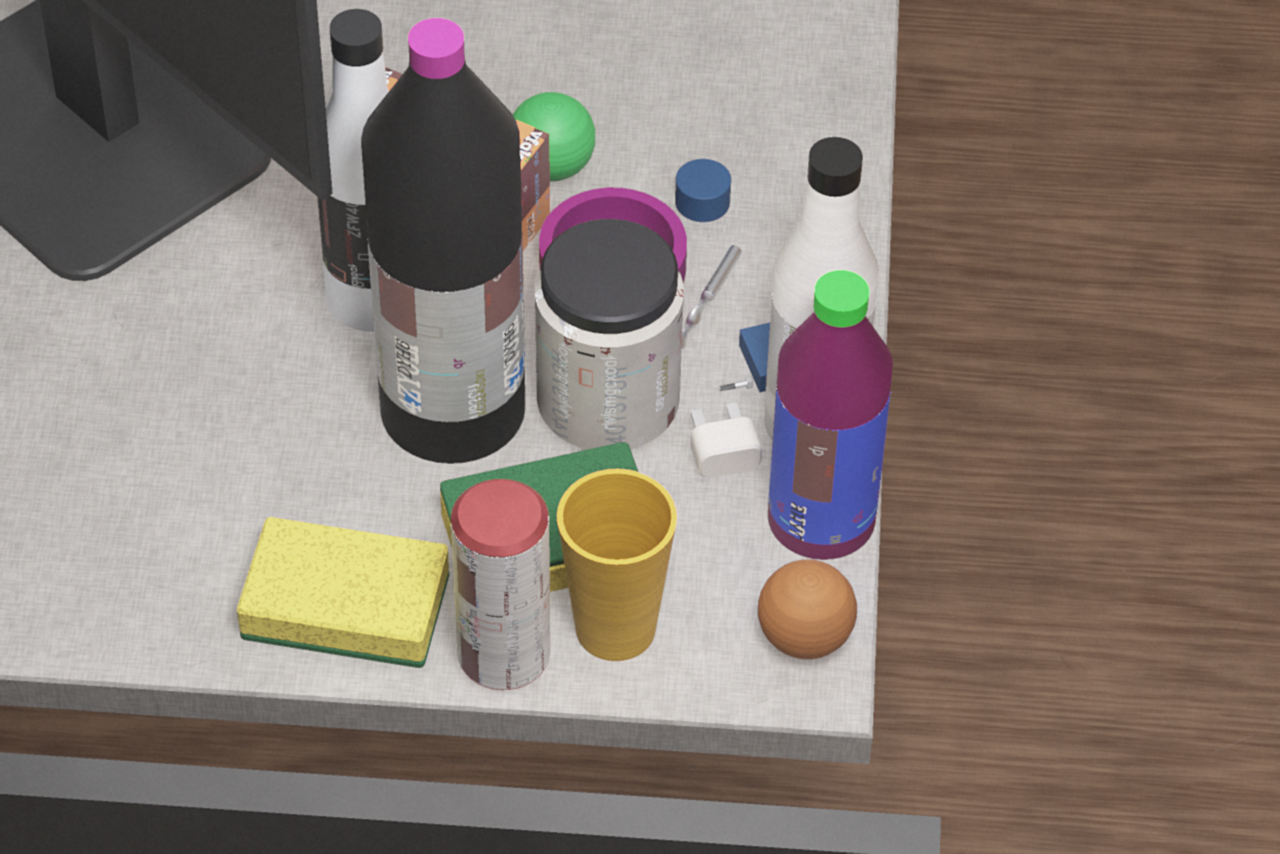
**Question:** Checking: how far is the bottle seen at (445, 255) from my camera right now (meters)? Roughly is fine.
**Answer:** It's roughly 1.9 m from the lens.

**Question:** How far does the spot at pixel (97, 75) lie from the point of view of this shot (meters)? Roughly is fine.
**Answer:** Looks like 2.1 m.

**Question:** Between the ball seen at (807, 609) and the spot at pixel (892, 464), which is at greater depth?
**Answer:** The farther one is the spot at pixel (892, 464).

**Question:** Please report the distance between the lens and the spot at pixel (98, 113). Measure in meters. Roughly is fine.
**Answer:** Its depth is about 2.2 m.

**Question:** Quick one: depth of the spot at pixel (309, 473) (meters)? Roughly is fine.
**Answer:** Somewhere near 2.0 m.

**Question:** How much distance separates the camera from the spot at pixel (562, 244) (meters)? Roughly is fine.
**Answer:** Roughly 2.0 m from the viewpoint.

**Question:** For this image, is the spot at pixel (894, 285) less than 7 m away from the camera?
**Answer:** Yes

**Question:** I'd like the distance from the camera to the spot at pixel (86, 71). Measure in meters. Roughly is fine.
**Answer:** It's about 2.2 m away.

